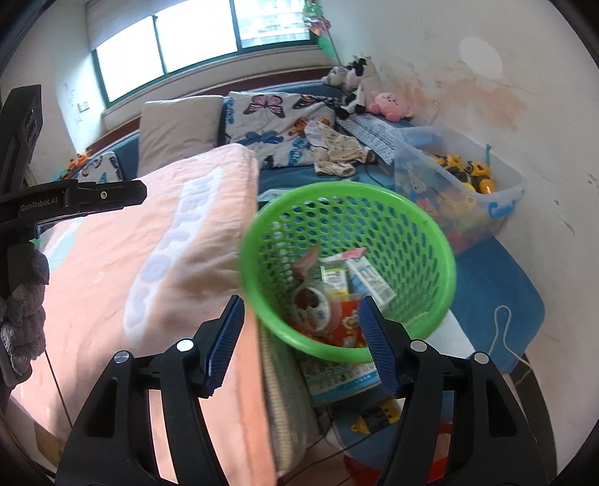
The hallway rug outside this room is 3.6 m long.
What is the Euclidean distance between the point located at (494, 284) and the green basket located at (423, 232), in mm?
roughly 448 mm
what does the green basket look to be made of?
plastic
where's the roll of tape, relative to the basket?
The roll of tape is inside the green basket.
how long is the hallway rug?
The hallway rug is 3.6 m long.
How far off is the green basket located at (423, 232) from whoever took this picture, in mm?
roughly 299 mm
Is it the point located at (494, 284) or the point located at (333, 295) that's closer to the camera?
the point located at (333, 295)
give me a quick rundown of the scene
It's a lived-in room with a cushioned seat below a window, covered with pillows, fabric and soft toys. A basket holding a few small items is in the middle, with a bin of toys behind it and a pink cover on the left. Black gripper parts show along the left and bottom edges.
